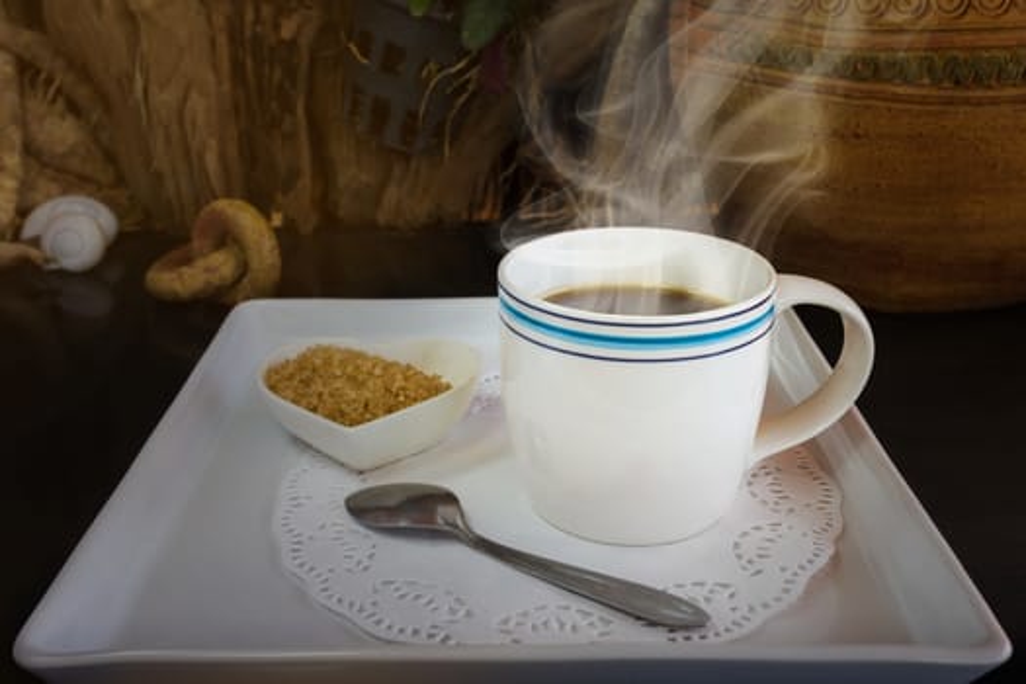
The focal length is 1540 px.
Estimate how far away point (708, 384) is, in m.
0.433
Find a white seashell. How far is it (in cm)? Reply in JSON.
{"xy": [71, 231], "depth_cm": 69.8}
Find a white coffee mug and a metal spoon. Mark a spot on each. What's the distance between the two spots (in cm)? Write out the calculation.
White coffee mug: at (651, 380), depth ≈ 43.0 cm
Metal spoon: at (557, 573), depth ≈ 43.7 cm
Offset in the image plane ≈ 6.1 cm
Depth offset = 43.7 - 43.0 = 0.7 cm
Total distance = √(offset in the image plane² + depth offset²) = √(6.1² + 0.7²) = 6.1 cm
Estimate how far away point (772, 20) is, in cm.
57.1
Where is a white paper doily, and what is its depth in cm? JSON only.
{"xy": [520, 602], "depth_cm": 43.1}
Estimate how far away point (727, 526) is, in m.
0.466
